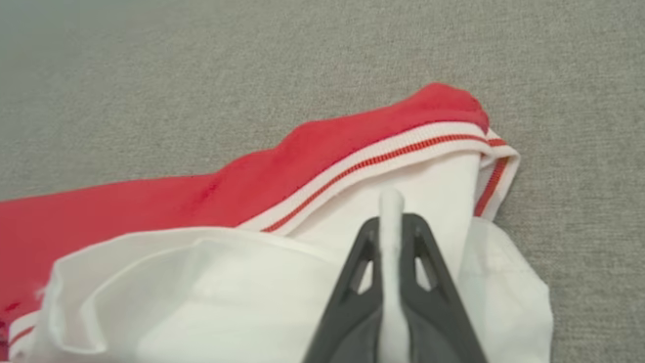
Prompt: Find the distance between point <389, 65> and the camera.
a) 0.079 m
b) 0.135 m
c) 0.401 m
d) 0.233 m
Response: d

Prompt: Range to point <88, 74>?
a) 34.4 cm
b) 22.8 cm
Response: a

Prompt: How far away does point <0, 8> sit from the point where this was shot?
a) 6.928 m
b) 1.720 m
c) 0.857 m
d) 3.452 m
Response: c

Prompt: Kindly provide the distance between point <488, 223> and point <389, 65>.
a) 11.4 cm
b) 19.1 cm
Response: a

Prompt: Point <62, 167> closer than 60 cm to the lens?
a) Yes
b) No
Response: a

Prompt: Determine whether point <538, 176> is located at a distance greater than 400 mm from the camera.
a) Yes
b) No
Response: b

